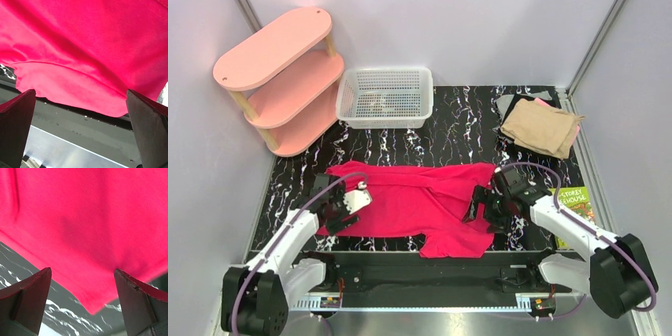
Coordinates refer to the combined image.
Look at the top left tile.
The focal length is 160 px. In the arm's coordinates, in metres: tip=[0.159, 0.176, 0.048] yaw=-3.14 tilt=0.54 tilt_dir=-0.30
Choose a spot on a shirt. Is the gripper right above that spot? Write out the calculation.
Shirt: pixel (84, 25)
Spot straight below the gripper: (94, 73)
Gap right in the picture ≈ -0.017 m
Gap up in the picture ≈ 0.048 m
Picture right, in the arm's axes = (cos(yaw), sin(yaw)) = (cos(-3.14), sin(-3.14)) = (-1.000, -0.002)
Picture up, in the arm's axes = (-sin(yaw), cos(yaw)) = (0.002, -1.000)
Move = gap right × picture right + gap up × picture up = -0.017 × (-1.000, -0.002) + 0.048 × (0.002, -1.000) = (0.017, -0.048) m
New position = tip + move = (0.159, 0.176) + (0.017, -0.048) = (0.176, 0.128) m
Distance to move = √(0.017² + (-0.048)²) = 0.051 m
Lined up (within 0.02 m)? 0.051 ≥ 0.02, so no
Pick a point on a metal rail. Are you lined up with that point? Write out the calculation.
Metal rail: pixel (72, 139)
Spot straight below the gripper: (94, 73)
Gap right in the picture ≈ -0.048 m
Gap up in the picture ≈ -0.218 m
Picture right, in the arm's axes = (cos(yaw), sin(yaw)) = (cos(-3.14), sin(-3.14)) = (-1.000, -0.002)
Picture up, in the arm's axes = (-sin(yaw), cos(yaw)) = (0.002, -1.000)
Move = gap right × picture right + gap up × picture up = -0.048 × (-1.000, -0.002) + (-0.218) × (0.002, -1.000) = (0.048, 0.218) m
New position = tip + move = (0.159, 0.176) + (0.048, 0.218) = (0.207, 0.394) m
Distance to move = √(0.048² + 0.218²) = 0.223 m
Lined up (within 0.02 m)? 0.223 ≥ 0.02, so no
